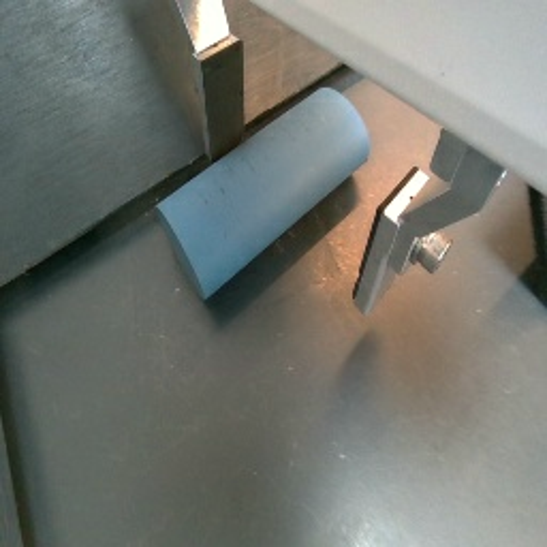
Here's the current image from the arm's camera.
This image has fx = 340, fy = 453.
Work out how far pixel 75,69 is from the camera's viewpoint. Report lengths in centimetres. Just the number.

15.7

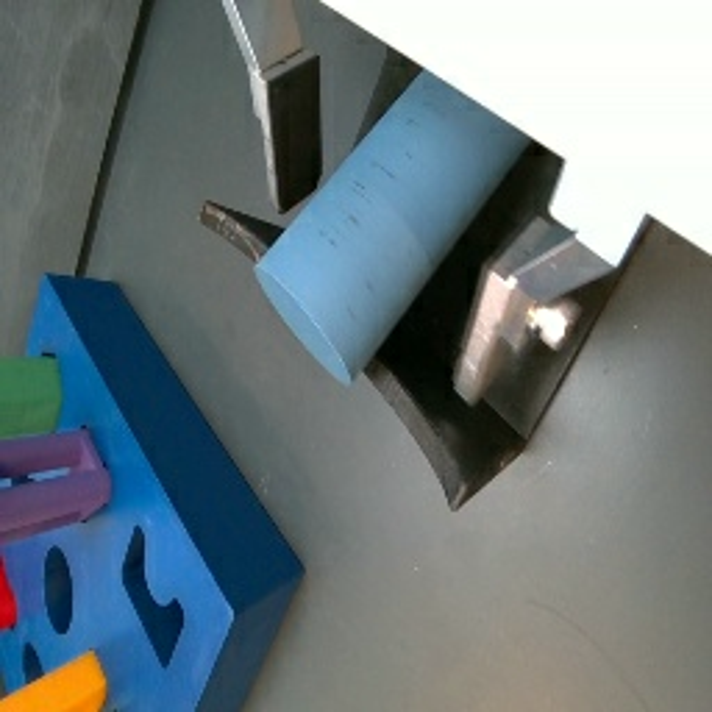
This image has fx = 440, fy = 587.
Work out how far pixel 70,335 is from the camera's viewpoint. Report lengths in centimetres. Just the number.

27.1

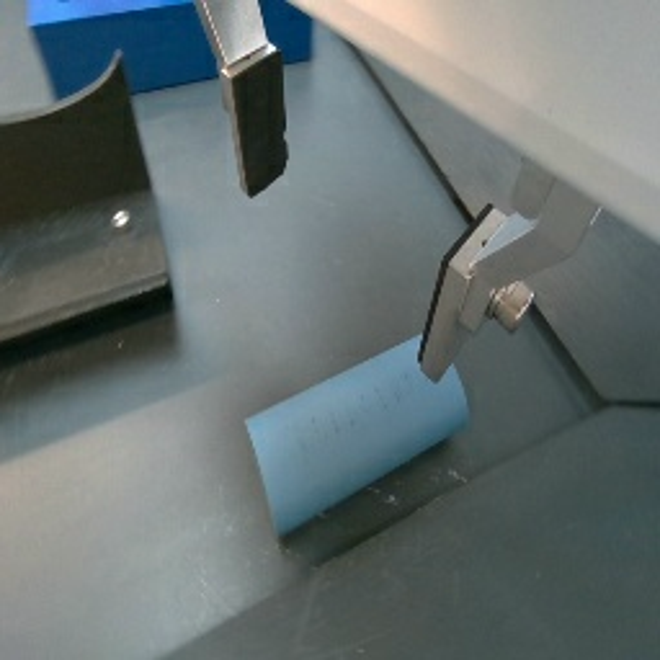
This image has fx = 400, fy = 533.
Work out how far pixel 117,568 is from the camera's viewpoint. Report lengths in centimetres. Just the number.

17.2

